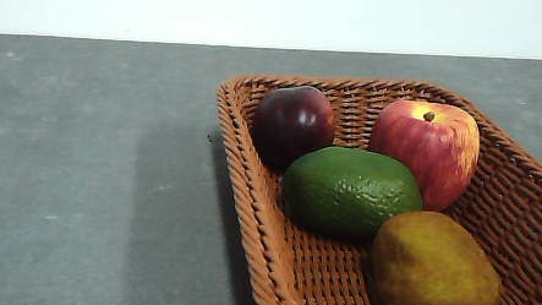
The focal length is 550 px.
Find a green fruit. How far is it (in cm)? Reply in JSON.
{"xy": [340, 192], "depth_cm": 32.6}
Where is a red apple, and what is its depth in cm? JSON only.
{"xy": [433, 137], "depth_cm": 34.8}
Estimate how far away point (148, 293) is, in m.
0.312
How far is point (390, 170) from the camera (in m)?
0.330
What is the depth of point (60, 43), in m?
0.676
